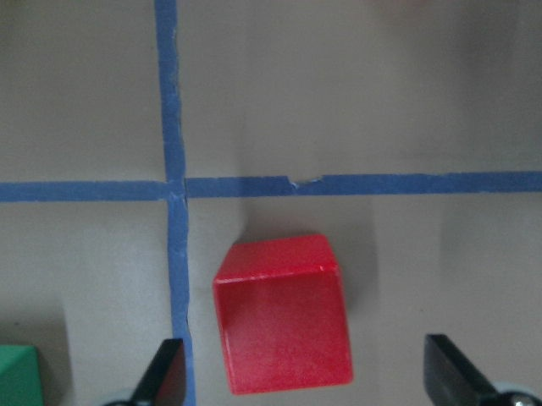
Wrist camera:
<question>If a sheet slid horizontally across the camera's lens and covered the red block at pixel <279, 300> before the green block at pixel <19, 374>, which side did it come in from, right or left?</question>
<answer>Right</answer>
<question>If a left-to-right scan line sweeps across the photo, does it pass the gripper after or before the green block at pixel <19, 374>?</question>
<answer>After</answer>
